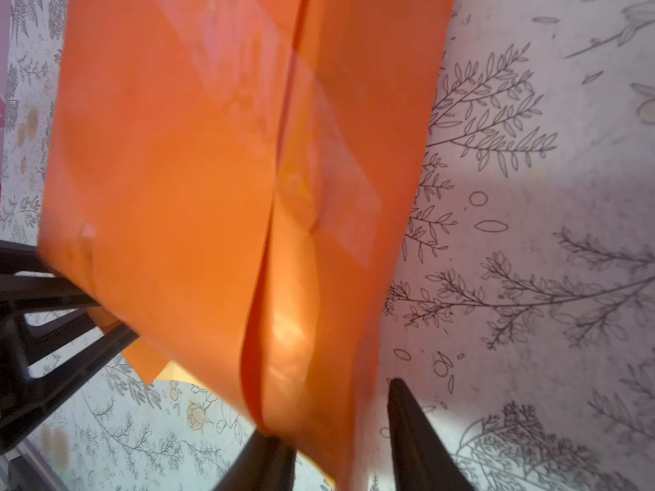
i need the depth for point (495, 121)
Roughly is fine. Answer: The depth is 104 mm.
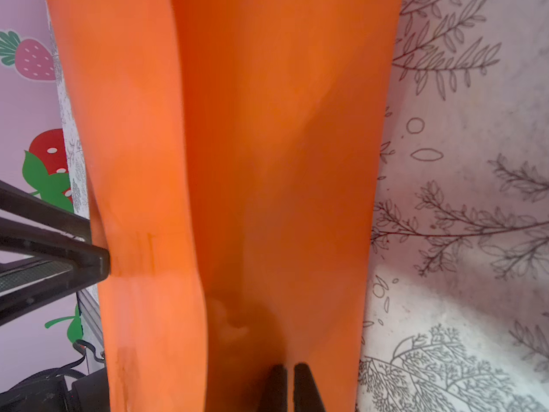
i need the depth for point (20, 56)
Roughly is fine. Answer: The depth is 554 mm.
